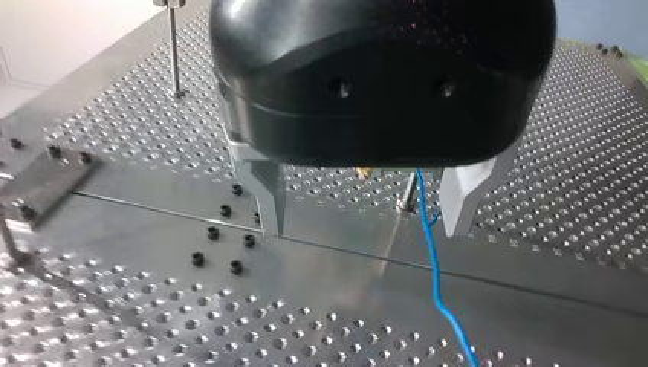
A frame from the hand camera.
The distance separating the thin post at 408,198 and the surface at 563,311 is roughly 15.7 cm.
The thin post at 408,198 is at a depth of 43.8 cm.
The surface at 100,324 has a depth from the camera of 30.2 cm.
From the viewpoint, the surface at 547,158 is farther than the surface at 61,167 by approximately 14.1 cm.
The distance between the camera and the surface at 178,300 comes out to 32.5 cm.
